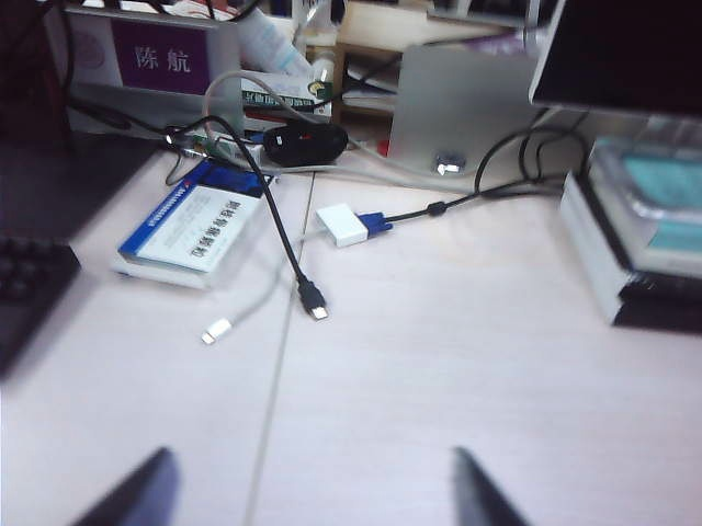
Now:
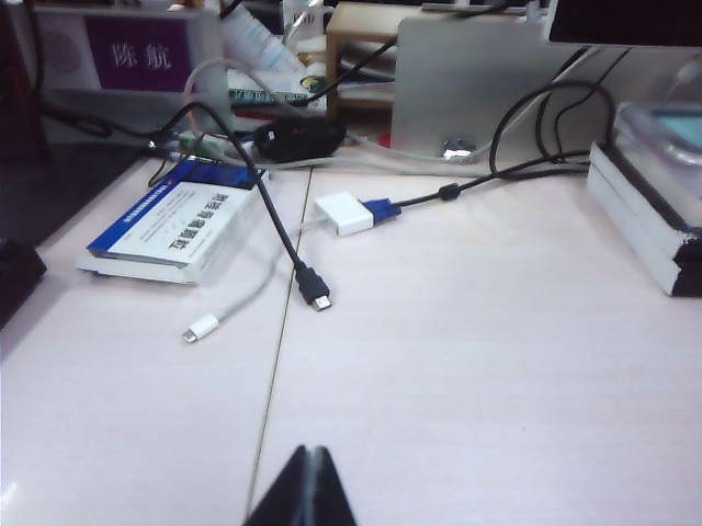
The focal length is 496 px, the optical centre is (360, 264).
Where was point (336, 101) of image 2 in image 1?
[340, 106]
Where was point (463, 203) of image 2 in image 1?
[448, 219]
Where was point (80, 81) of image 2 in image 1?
[104, 77]
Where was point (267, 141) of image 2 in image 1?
[275, 146]
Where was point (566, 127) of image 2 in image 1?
[547, 153]
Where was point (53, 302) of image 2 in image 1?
[88, 298]
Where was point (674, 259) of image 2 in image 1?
[618, 294]
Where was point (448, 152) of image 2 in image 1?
[440, 167]
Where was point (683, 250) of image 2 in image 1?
[626, 289]
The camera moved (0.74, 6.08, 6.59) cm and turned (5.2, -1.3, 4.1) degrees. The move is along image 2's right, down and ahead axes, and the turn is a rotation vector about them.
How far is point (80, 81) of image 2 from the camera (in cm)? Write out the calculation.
Same point in image 1: (104, 77)
Lens distortion: small
Without the rotation = (104, 77) rotated by (-5.2, 1.3, -4.1) degrees = (114, 146)
Shift in y = 146 - 81 = 65 px
Pixels from centre = 146 - 264 = -118 px
Depth = (focal length * move down - pixels from centre * move ahead) / shift = (496 * 6.08 - (-118) * 6.59) / 65 = (3015.68 - (-777.62)) / 65 = 3793.3 / 65 = 58.4 cm
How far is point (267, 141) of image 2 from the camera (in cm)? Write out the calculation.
Same point in image 1: (275, 146)
Lens distortion: small
Without the rotation = (275, 146) rotated by (-5.2, 1.3, -4.1) degrees = (281, 199)
Shift in y = 199 - 141 = 58 px
Pixels from centre = 199 - 264 = -65 px
Depth = (focal length * move down - pixels from centre * move ahead) / shift = (496 * 6.08 - (-65) * 6.59) / 58 = (3015.68 - (-428.35)) / 58 = 3444.03 / 58 = 59.4 cm
